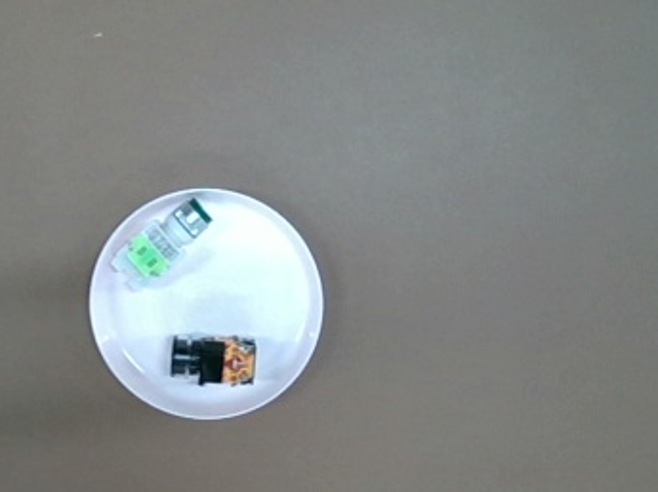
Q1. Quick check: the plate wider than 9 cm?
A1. Yes

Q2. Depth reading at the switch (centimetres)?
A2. 58.9 cm

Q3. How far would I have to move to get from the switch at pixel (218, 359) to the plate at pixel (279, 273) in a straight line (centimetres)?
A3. 8.4 cm

